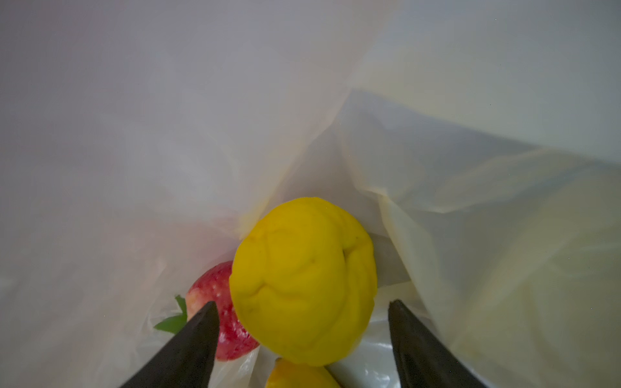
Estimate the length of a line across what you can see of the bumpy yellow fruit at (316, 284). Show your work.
Actual span ≈ 6.8 cm
Opposite edges: (239, 246), (371, 312)
Span in the image = √((371 − 239)² + (312 − 246)²) = 148 px
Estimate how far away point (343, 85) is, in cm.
13.4
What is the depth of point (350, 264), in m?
0.100
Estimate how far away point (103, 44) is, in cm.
25.8
